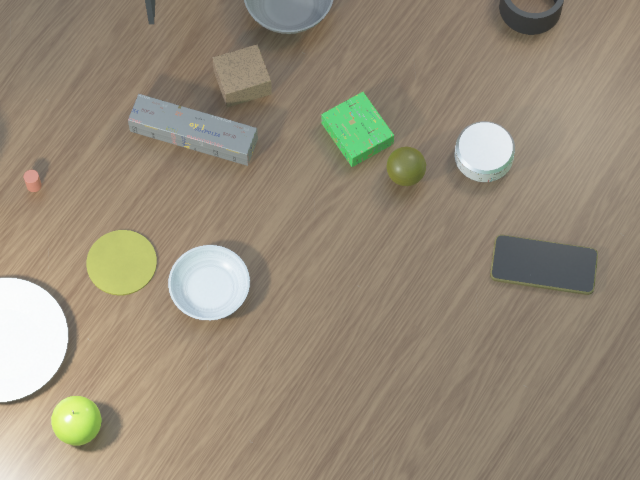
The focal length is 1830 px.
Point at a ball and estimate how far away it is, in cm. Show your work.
Position in the image: (406, 166)
Endpoints: (387, 166), (425, 166)
Span in pixels = 425 - 387 = 38 px
True span ≈ 5.4 cm
Distance = focal length × true span / span in pixels = 1830 × 5.4 / 38 = 260.1 cm
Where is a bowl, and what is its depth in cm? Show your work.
Position in the image: (209, 282)
Endpoints: (181, 310), (236, 255)
Span in pixels = √((236 - 181)² + (310 - 255)²) = 78 px
True span ≈ 11.0 cm
Distance = focal length × true span / span in pixels = 1830 × 11.0 / 78 = 258.1 cm
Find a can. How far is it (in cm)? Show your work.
Position in the image: (484, 151)
Endpoints: (485, 121), (485, 181)
Span in pixels = 181 - 121 = 60 px
True span ≈ 8.8 cm
Distance = focal length × true span / span in pixels = 1830 × 8.8 / 60 = 268.4 cm
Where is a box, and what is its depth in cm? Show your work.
Position in the image: (242, 75)
Endpoints: (235, 51), (249, 100)
Span in pixels = √((249 - 235)² + (100 - 51)²) = 51 px
True span ≈ 7.4 cm
Distance = focal length × true span / span in pixels = 1830 × 7.4 / 51 = 265.5 cm
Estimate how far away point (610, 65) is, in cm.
271.4
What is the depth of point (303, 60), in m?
2.717
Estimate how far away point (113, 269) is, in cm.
257.7
